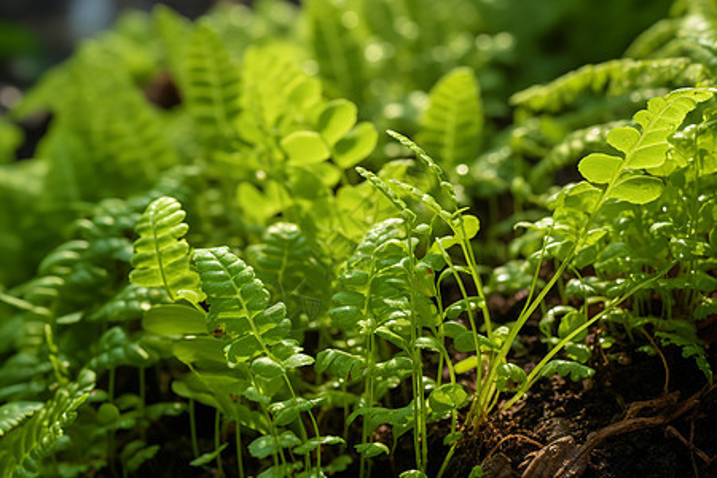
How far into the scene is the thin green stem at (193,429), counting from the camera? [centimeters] 42.2
